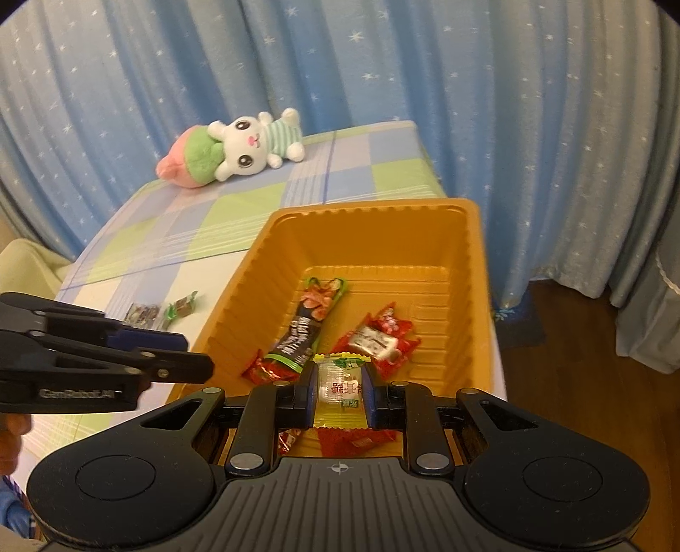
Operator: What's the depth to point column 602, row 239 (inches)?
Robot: Close to 33.0 in.
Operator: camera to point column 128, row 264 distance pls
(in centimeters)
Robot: 49.3 cm, roughly.
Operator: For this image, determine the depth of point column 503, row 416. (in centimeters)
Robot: Roughly 7.4 cm.
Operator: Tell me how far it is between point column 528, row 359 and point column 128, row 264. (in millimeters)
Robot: The distance is about 1175 mm.
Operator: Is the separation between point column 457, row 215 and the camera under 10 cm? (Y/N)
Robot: N
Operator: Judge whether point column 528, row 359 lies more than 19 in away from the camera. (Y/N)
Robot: Y
